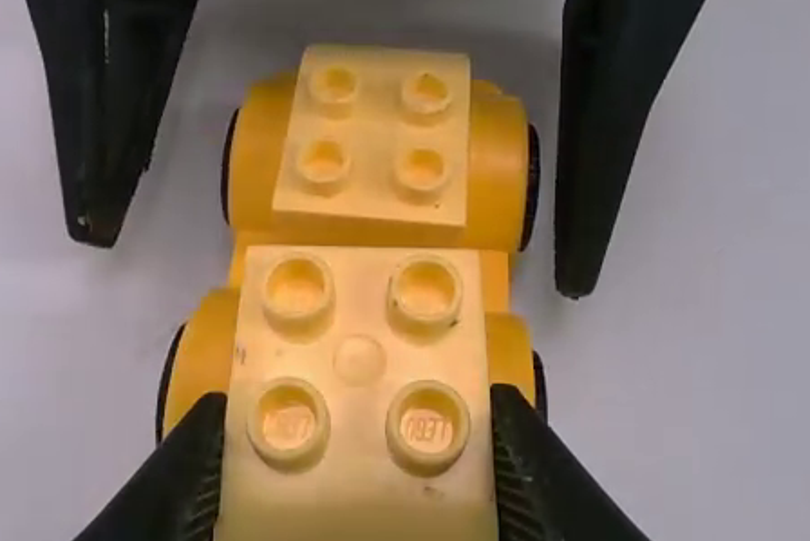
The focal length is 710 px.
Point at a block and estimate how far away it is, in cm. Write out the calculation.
Pixel: (358, 464)
Edges: (226, 423), (489, 423)
Size in the image = 489 - 226 = 263 px
True size ≈ 3.2 cm
Depth = focal length × true size / size in the image = 710 × 3.2 / 263 = 8.6 cm
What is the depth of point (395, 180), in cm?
11.5
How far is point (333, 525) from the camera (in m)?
0.08
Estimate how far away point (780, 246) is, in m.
0.15
